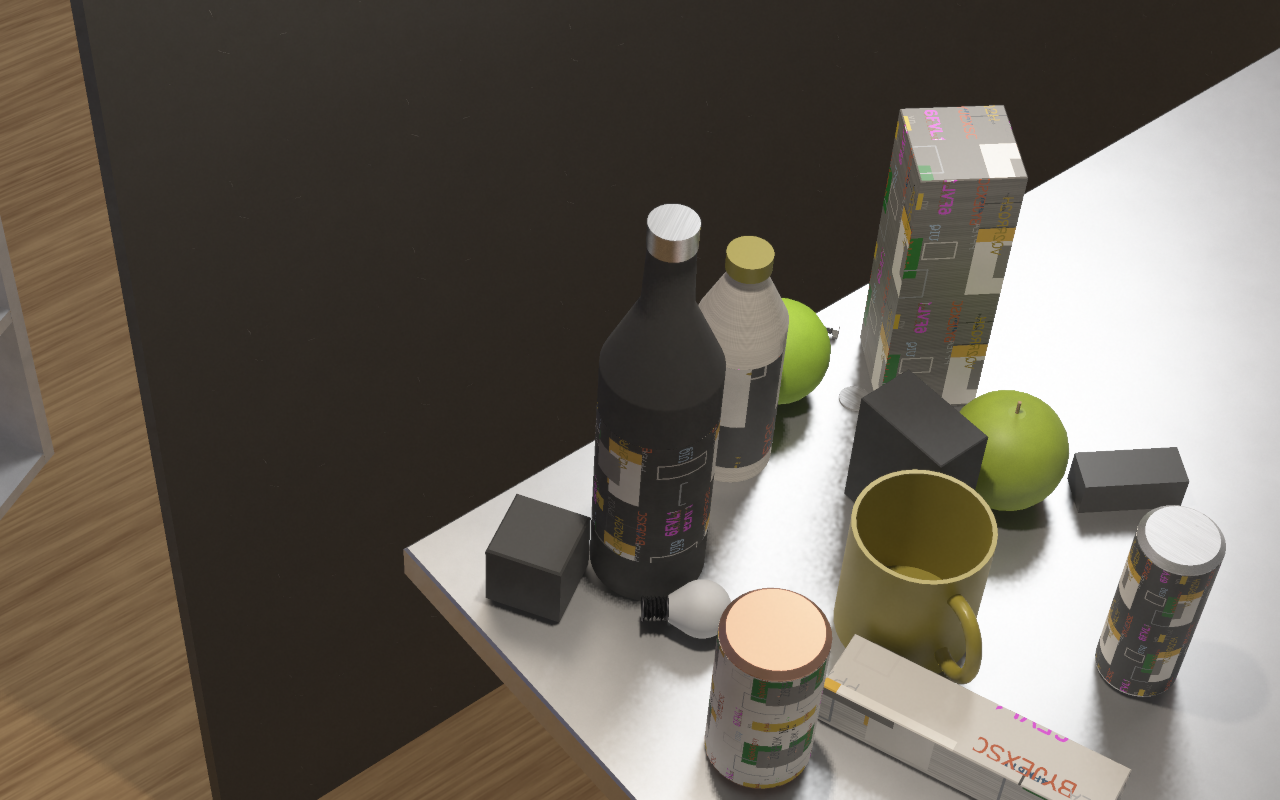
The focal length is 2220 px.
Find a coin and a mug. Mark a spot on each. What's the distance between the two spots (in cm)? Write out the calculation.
Coin: at (852, 397), depth: about 156.1 cm
Mug: at (921, 545), depth: about 144.2 cm
Gap in the image plane: about 10.2 cm
Depth gap = 156.1 - 144.2 = 11.9 cm
Straight-line distance = sqrt(gap in the image plane^2 + depth gap^2) = sqrt(10.2^2 + 11.9^2) = 15.7 cm
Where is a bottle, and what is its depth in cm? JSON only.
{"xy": [749, 356], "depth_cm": 141.4}
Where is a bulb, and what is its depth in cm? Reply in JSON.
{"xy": [690, 608], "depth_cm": 139.4}
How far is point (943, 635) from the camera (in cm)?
137.6
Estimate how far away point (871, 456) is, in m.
1.455
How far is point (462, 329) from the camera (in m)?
1.939
